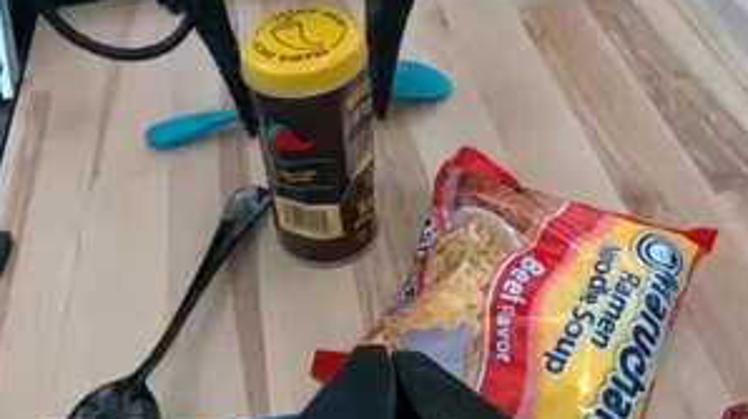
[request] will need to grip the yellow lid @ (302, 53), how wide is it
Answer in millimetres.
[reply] 48 millimetres
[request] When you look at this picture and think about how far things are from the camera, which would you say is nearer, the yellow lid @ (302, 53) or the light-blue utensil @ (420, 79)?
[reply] the yellow lid
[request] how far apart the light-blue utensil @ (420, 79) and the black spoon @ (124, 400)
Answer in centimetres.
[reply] 25.2 centimetres
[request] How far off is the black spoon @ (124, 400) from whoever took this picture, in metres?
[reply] 0.317 metres
